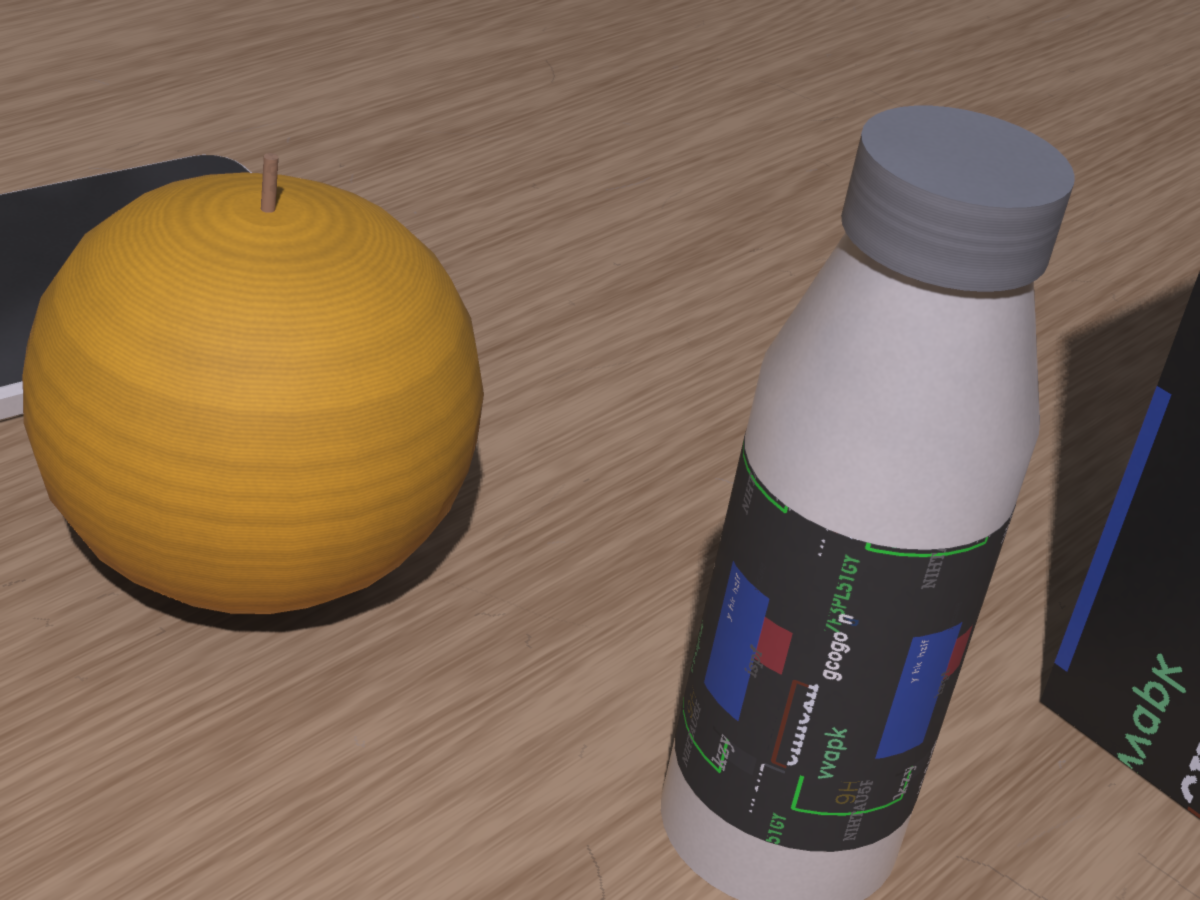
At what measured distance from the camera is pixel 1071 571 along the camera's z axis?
1.394 feet

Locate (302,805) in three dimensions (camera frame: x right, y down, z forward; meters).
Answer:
(-0.050, 0.060, 0.337)

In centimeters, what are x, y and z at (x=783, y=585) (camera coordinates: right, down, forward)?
(2.8, 2.0, 29.9)

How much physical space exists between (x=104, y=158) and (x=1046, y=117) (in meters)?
0.29

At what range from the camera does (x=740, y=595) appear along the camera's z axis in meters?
0.31

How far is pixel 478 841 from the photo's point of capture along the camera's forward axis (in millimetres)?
336

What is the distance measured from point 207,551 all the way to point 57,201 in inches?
6.56

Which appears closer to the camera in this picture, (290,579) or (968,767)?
(290,579)

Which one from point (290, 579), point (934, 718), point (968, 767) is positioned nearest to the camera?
point (934, 718)

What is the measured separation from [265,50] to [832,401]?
1.105ft

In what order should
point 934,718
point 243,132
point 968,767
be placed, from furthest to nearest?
point 243,132
point 968,767
point 934,718

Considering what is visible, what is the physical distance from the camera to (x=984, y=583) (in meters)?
0.30

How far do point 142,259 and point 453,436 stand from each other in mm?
61

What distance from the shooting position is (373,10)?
1.997ft

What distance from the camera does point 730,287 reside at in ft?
1.65

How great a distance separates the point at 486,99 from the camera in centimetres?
57.0

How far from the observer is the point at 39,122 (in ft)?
1.70

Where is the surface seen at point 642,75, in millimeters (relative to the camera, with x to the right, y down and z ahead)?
(13, -113, 599)

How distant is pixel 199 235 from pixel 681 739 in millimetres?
118

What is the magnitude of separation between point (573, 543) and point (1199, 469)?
0.13m

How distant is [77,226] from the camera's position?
46.4cm

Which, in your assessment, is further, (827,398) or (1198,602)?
(1198,602)
